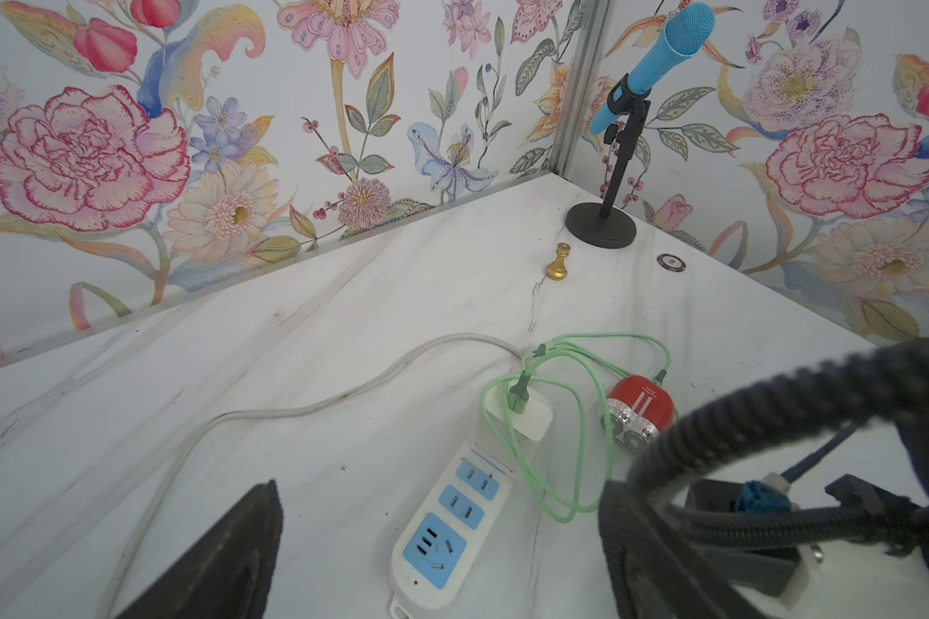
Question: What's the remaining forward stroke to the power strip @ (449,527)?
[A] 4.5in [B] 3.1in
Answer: A

